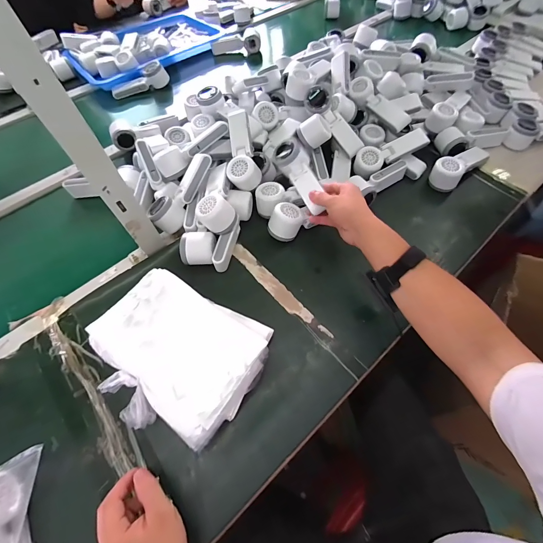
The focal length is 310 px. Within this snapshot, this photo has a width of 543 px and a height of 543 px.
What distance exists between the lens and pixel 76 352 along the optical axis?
1.723ft

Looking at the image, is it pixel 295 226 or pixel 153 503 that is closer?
pixel 153 503

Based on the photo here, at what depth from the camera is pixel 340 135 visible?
641mm

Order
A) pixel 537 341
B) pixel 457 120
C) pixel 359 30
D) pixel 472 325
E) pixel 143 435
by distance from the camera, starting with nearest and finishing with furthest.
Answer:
pixel 472 325 < pixel 143 435 < pixel 457 120 < pixel 359 30 < pixel 537 341

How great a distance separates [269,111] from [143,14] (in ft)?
3.307

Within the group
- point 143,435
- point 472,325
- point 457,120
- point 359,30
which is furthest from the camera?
point 359,30

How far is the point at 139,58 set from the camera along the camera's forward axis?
0.943 metres

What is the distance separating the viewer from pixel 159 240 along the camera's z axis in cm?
60.0

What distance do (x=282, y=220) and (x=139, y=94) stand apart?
72.1 cm

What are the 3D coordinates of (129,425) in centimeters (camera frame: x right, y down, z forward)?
(-19.7, 21.1, 46.9)

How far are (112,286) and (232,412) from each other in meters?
0.299

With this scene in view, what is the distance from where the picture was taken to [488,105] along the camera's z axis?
0.710m

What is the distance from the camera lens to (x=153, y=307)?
49.8 centimetres

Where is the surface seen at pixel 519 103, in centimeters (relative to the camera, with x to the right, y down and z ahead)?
(59.5, -40.5, 68.5)

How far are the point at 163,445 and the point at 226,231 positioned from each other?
1.086 feet

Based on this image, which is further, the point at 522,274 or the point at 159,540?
the point at 522,274

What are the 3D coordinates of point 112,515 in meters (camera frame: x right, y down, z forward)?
(-0.171, 0.261, 0.375)

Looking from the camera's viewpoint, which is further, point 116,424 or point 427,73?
point 427,73

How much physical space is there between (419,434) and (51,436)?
604 millimetres

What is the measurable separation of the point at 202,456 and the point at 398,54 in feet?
3.042

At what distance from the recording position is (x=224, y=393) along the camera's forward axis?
43.9cm

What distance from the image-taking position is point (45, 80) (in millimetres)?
327

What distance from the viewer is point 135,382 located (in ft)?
1.494
